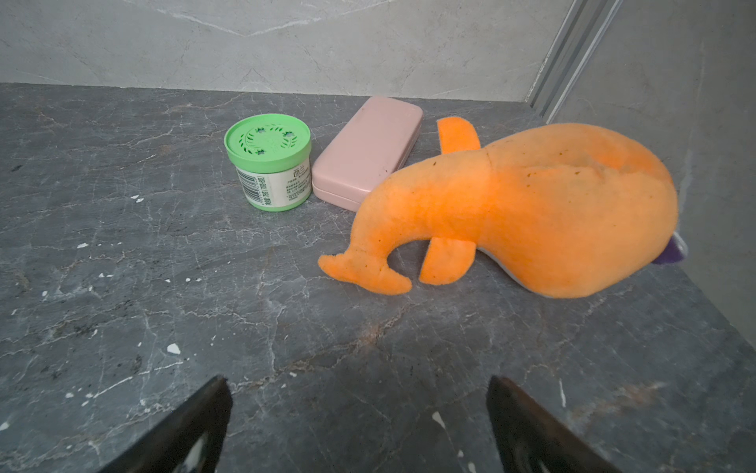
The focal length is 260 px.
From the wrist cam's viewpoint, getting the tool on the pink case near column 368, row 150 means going up.
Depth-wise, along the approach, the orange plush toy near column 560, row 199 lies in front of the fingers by 87 millimetres.
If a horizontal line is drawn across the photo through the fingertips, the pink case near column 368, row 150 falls above it.
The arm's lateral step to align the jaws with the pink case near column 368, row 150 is 2 millimetres to the right.
